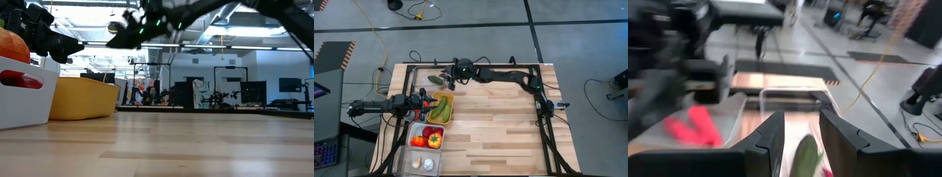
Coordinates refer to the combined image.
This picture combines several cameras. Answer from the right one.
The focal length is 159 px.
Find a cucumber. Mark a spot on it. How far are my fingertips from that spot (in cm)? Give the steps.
Where the fingertips would meet: pixel (803, 116), depth ≈ 10.9 cm
Cucumber: pixel (805, 153), depth ≈ 30.7 cm
Forward = object depth - fingertip depth = 30.7 - 10.9 = 19.8 cm
Right of the fingertips ≈ 2.4 cm
Down from the fingertips ≈ 10.6 cm
Distance = √(forward² + right² + down²) = √(19.8² + 2.4² + 10.6²) = 22.6 cm
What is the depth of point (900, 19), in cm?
501.2
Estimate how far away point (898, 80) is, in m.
2.839
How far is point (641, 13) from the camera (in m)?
0.154
